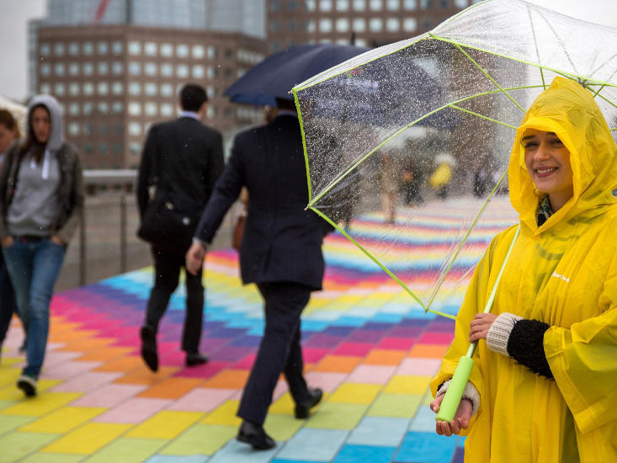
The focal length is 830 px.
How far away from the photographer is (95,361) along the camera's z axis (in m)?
6.92

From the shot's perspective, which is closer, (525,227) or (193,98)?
(525,227)

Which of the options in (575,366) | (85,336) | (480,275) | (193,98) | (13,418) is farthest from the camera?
(85,336)

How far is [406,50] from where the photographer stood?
2619 mm

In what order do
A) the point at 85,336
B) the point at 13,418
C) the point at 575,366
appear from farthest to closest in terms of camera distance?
the point at 85,336, the point at 13,418, the point at 575,366

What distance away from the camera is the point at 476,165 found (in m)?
2.84

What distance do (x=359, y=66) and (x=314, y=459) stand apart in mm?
2538

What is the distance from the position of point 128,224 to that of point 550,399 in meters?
10.9

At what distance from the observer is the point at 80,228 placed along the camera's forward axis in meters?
11.4

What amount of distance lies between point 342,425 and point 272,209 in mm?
1426

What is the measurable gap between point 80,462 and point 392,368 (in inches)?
109

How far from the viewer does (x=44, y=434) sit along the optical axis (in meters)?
5.01

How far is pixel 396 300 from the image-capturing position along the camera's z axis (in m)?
10.2

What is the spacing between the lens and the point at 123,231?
41.1 ft

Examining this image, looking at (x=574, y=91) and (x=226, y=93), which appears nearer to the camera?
(x=574, y=91)

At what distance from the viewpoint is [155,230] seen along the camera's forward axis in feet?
20.4

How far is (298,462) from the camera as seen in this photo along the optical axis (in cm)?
443

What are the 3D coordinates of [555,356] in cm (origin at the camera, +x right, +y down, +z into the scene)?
(63, 32, 211)

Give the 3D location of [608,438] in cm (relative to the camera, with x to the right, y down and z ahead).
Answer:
(79, 55, 215)

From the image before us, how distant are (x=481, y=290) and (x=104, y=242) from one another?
1031 centimetres

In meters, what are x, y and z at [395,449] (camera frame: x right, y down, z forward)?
(0.48, 1.21, 4.61)

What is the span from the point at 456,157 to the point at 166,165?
12.3 ft

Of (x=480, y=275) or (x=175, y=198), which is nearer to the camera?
(x=480, y=275)
